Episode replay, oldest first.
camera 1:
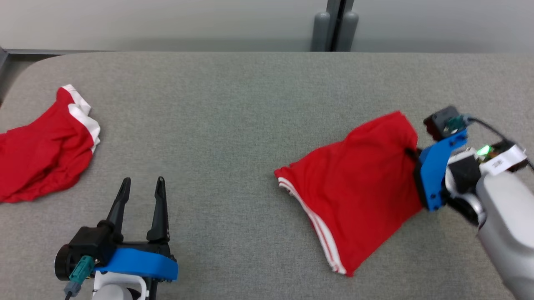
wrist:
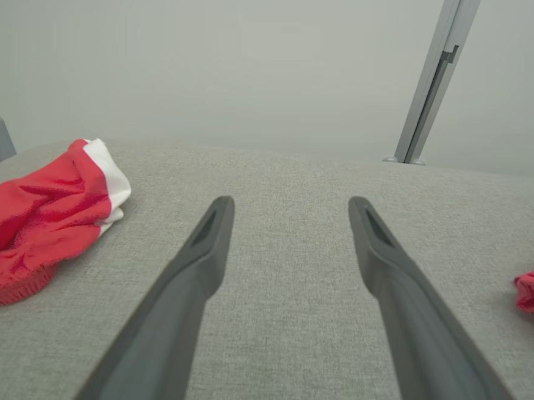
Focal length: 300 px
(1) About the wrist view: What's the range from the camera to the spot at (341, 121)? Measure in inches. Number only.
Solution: 26
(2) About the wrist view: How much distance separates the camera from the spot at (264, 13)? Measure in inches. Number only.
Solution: 22
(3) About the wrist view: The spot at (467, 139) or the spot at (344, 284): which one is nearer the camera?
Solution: spot at (344, 284)
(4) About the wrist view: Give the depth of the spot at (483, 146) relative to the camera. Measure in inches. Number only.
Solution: 26
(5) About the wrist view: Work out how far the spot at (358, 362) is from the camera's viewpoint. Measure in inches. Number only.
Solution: 7
